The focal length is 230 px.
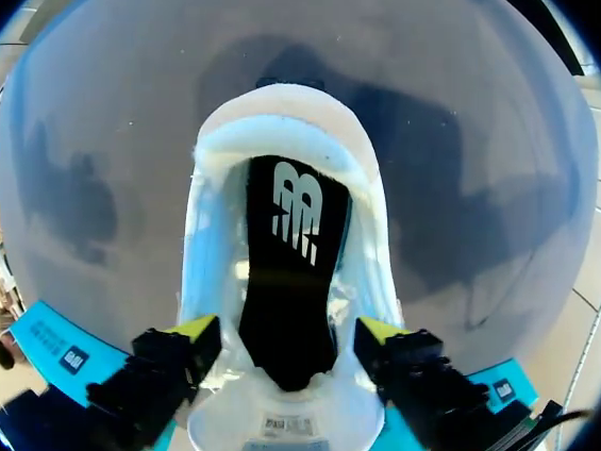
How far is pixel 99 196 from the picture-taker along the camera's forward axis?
165mm

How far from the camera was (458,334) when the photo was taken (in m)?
0.217

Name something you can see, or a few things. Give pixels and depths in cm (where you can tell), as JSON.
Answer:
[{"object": "black insole", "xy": [291, 270], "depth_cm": 13.5}, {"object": "tongue", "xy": [280, 446]}, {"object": "shoe", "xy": [215, 184]}]

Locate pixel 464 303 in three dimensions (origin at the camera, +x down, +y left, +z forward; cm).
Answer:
(8.9, -19.5, 20.2)

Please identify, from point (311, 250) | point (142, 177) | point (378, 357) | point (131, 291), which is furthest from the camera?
point (131, 291)

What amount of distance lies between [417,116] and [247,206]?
0.148 metres

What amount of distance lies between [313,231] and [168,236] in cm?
13.6

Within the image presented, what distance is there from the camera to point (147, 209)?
0.170 m

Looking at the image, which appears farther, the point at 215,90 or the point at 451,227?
the point at 451,227

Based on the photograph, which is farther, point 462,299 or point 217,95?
point 462,299

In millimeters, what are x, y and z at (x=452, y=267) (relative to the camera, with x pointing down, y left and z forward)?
(41, -154, 187)

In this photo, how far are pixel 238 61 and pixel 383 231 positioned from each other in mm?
159

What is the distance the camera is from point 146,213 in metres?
0.171

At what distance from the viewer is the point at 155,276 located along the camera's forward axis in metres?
0.191

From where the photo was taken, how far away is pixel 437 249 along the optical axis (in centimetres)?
18.1

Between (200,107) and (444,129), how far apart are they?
0.199 metres

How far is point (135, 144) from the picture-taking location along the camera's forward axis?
15.2cm

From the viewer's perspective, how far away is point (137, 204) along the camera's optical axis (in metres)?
0.169
